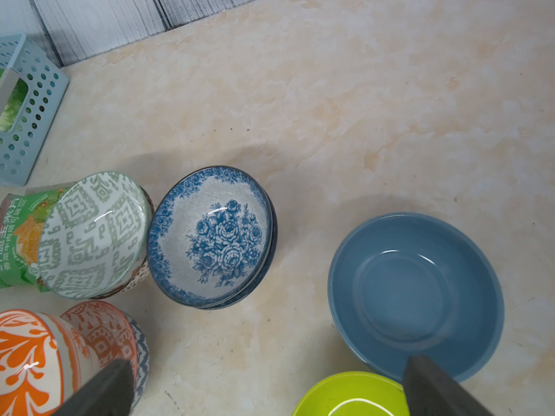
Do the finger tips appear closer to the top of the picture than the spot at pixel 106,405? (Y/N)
Y.
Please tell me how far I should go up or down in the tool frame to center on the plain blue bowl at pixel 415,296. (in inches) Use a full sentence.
For the arm to point straight at the plain blue bowl at pixel 415,296, its up/down shift in gripper coordinates is 3.3 inches down.
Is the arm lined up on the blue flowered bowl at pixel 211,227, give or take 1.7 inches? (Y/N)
N
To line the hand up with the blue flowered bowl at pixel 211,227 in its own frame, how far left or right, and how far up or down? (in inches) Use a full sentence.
In the tool frame, pointing the fingers straight at the blue flowered bowl at pixel 211,227 calls for a shift of 2.2 inches left and 2.4 inches down.
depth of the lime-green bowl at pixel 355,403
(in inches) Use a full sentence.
By my estimate, the lime-green bowl at pixel 355,403 is 8.5 inches from the camera.
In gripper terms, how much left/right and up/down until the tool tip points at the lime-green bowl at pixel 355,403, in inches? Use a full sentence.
In the plane at right angles to the fingers, the tool must move to align with the lime-green bowl at pixel 355,403 by 2.7 inches right and 5.5 inches down.
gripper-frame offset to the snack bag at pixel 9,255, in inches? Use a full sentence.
The hand-frame displacement from the fingertips to the snack bag at pixel 9,255 is 11.8 inches left, 4.4 inches down and 7.8 inches forward.
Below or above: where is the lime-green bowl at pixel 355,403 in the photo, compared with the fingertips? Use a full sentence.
The lime-green bowl at pixel 355,403 appears below the fingertips in the photo.
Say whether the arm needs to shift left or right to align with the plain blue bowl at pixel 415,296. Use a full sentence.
The plain blue bowl at pixel 415,296 lies to the gripper's right.
